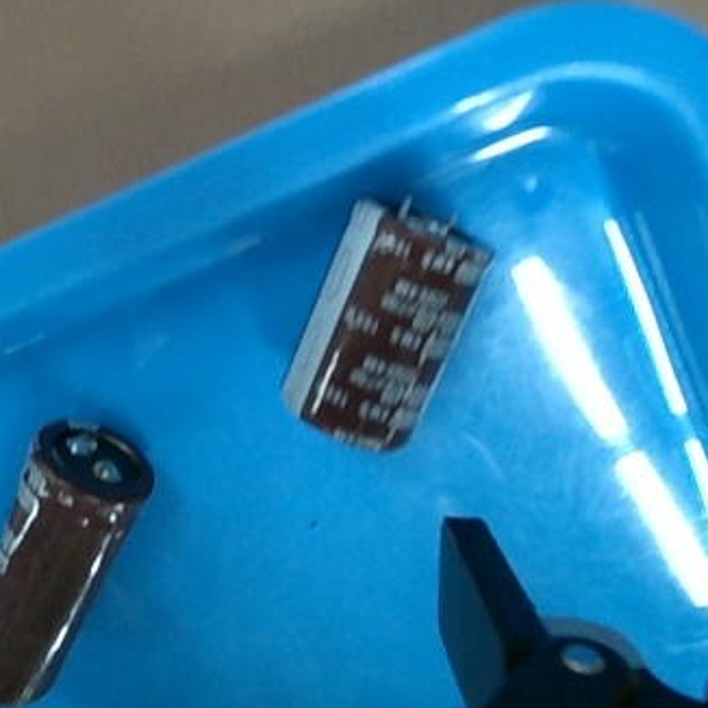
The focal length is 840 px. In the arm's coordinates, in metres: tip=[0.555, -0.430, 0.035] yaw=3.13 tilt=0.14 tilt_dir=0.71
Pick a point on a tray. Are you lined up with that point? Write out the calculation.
Tray: at (196, 363)
Spot straight below the gripper: (220, 473)
Error right in the image: about -0.005 m
Error up in the image: about 0.027 m
Image right, in the arm's axes = (cos(yaw), sin(yaw)) = (cos(3.13), sin(3.13)) = (-1.000, 0.012)
Image up, in the arm's axes = (-sin(yaw), cos(yaw)) = (-0.012, -1.000)
Move = error right * image right + error up * image up = -0.005 * (-1.000, 0.012) + 0.027 * (-0.012, -1.000) = (0.005, -0.027) m
Target = tip + move = (0.555, -0.430) + (0.005, -0.027) = (0.560, -0.457) m
Distance to move = sqrt(0.005^2 + (-0.027)^2) = 0.027 m
Lined up (within 0.02 m)? 0.027 >= 0.02, so no
